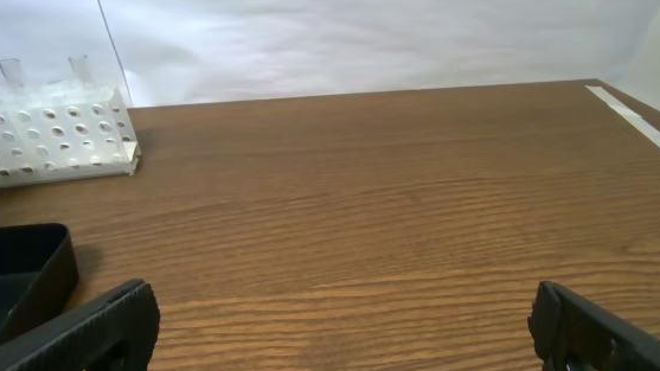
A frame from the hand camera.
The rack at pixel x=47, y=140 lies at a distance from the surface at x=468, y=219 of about 16.9 inches.
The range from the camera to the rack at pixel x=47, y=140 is 15.9 inches.
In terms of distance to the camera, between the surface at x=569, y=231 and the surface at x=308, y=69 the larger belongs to the surface at x=308, y=69.
